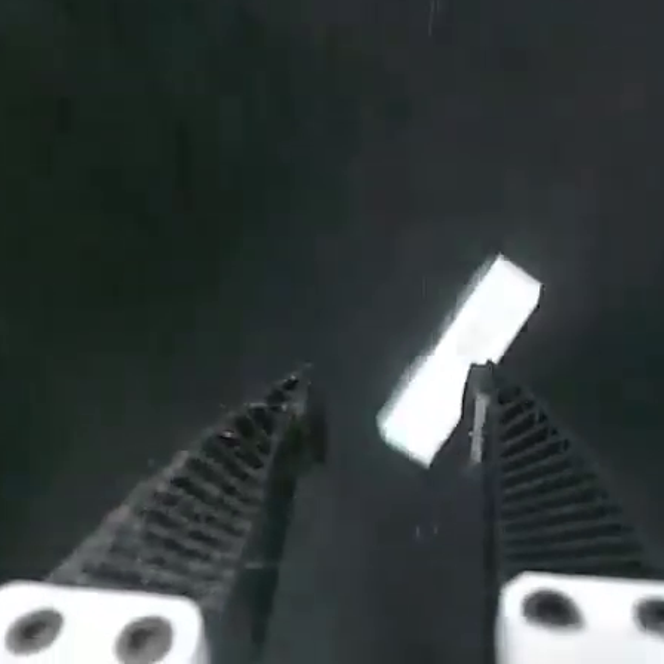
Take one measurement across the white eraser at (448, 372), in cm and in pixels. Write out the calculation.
True size ≈ 6.6 cm
Endpoints: (396, 450), (520, 267)
Size in the image = sqrt((520 - 396)^2 + (450 - 267)^2) = 221 px
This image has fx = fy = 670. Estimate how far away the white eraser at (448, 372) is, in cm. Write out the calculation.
Depth = focal length * true size / size in the image = 670 * 6.6 / 221 = 20.0 cm
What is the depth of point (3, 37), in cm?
19.3
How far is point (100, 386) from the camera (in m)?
0.192
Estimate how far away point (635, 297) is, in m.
0.206
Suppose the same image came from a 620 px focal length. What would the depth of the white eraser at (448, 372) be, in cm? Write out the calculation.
Depth = focal length * true size / size in the image = 620 * 6.6 / 221 = 18.5 cm
